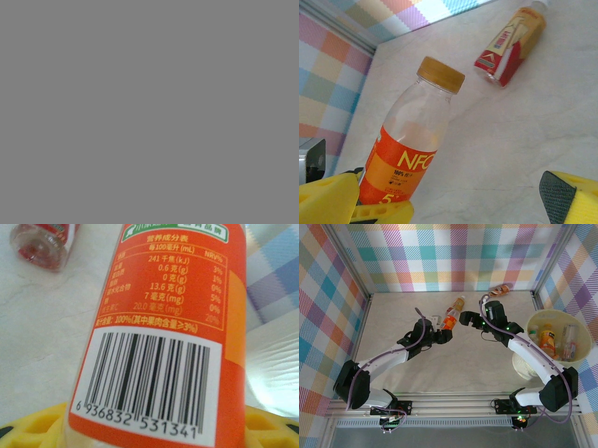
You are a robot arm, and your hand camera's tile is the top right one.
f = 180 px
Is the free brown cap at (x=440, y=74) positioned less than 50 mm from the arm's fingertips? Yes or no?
no
